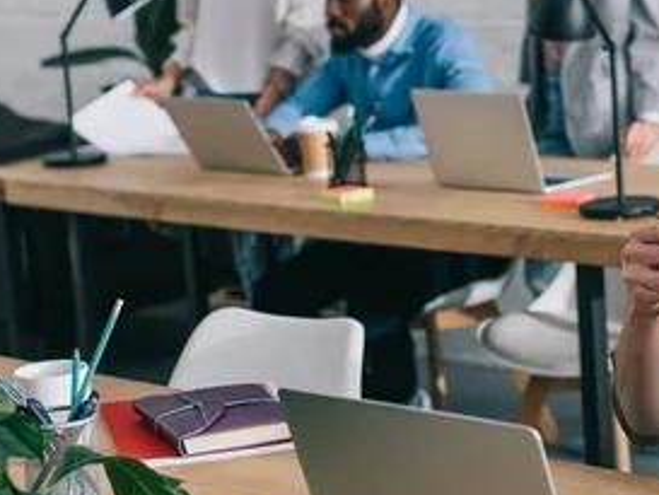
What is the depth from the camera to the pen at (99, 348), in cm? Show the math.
Edge pixels: (117, 299), (76, 411)
Real span parallel to the image plane ~ 12.4 cm
Apparent span = sqrt((117 - 76)**2 + (411 - 299)**2) = 119 px
Focal length ~ 1760 px
Depth = focal length * real span / apparent span = 1760 * 12.4 / 119 = 183.4 cm
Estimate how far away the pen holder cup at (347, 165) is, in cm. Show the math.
Edge pixels: (342, 143), (342, 187)
Real span parallel to the image plane ~ 9.2 cm
Apparent span = 187 - 143 = 44 px
Depth = focal length * real span / apparent span = 1760 * 9.2 / 44 = 368.0 cm
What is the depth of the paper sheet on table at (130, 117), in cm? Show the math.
Edge pixels: (73, 127), (177, 128)
Real span parallel to the image plane ~ 26.5 cm
Apparent span = sqrt((177 - 73)**2 + (128 - 127)**2) = 104 px
Depth = focal length * real span / apparent span = 1760 * 26.5 / 104 = 448.5 cm
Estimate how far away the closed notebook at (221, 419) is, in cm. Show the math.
Edge pixels: (145, 425), (283, 407)
Real span parallel to the image plane ~ 17.0 cm
Apparent span = sqrt((283 - 145)**2 + (425 - 407)**2) = 139 px
Depth = focal length * real span / apparent span = 1760 * 17.0 / 139 = 215.3 cm
